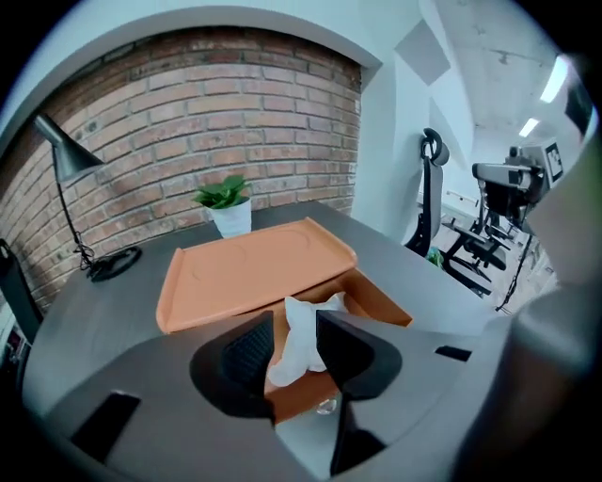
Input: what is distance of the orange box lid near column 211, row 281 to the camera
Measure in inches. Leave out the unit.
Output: 6
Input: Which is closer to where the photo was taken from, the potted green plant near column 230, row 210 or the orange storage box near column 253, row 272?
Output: orange storage box
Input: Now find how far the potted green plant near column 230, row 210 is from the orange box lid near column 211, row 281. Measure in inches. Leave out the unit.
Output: 8
